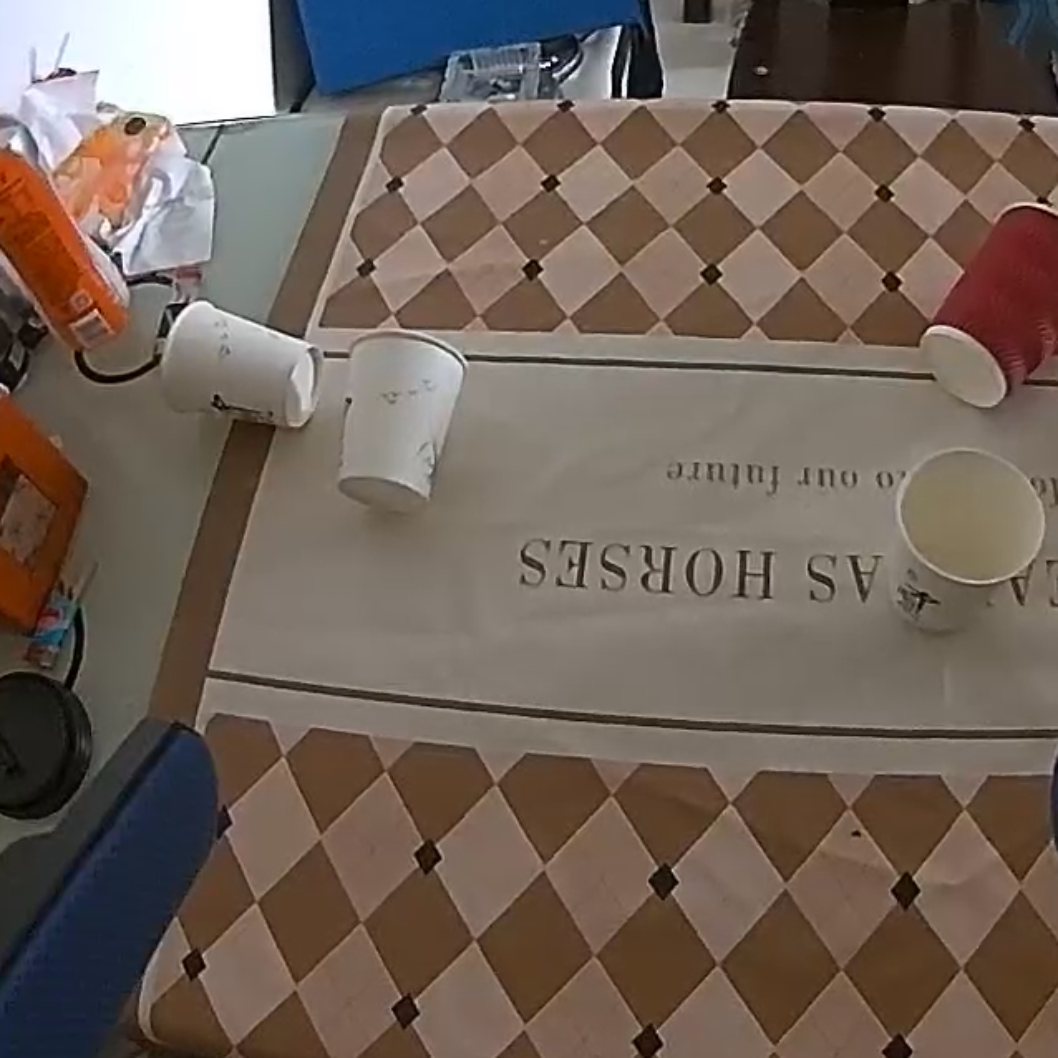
Is the white printed cup at (x=403, y=377) thinner than 2 centimetres across? (Y/N)
N.
The white printed cup at (x=403, y=377) is fixed in place; which horizontal direction should the red cup at (x=1030, y=287) be shifted to reach it?
left
